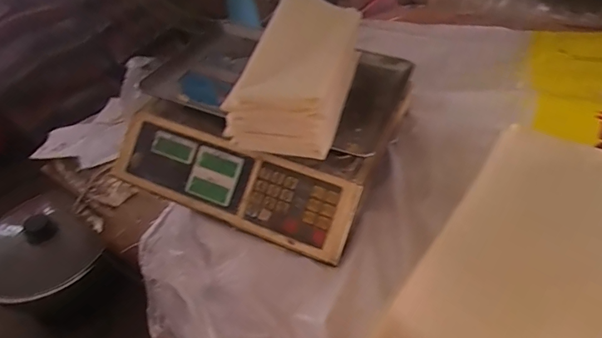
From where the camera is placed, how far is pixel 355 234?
492mm

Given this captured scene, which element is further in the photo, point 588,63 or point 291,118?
point 588,63

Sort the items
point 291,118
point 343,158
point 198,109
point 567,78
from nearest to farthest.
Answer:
point 291,118, point 343,158, point 198,109, point 567,78

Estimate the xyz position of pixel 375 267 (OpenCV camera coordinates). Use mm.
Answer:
(84, 111, 467)

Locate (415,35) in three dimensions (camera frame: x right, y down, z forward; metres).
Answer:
(0.243, -0.283, 0.876)

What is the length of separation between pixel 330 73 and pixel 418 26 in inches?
21.44

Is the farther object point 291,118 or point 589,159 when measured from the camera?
point 589,159

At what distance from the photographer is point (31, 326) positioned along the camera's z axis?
1.10 m

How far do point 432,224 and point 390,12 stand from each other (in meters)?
0.60

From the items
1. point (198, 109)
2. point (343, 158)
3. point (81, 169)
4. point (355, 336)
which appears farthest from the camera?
point (81, 169)

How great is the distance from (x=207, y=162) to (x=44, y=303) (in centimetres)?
85.3

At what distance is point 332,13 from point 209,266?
1.216 ft

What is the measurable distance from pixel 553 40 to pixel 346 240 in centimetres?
62.1

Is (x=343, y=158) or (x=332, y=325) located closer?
(x=332, y=325)

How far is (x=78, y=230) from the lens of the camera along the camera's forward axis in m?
0.99

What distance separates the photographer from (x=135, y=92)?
0.75m

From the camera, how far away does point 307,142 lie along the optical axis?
45.5 centimetres

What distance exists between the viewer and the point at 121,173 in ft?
1.88

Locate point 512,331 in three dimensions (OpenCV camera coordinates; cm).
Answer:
(18.3, 14.0, 35.6)

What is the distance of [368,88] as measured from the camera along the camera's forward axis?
56.9 centimetres

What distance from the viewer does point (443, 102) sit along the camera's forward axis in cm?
65.5

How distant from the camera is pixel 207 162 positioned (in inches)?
21.08

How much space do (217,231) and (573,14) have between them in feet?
2.68
